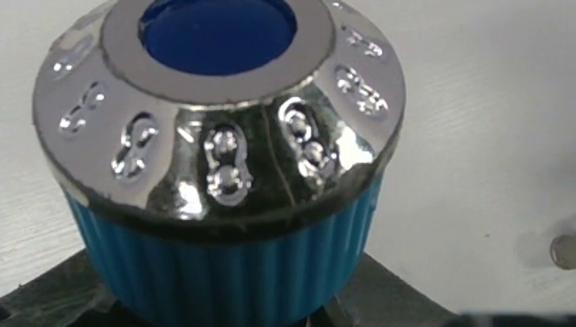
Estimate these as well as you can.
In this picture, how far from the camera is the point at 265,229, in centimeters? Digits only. 6.5
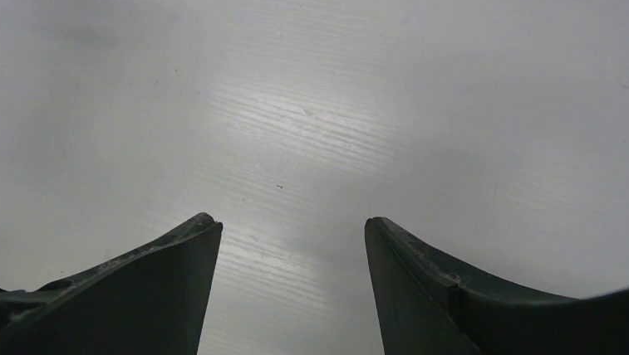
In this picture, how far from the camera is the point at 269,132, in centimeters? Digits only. 25.4
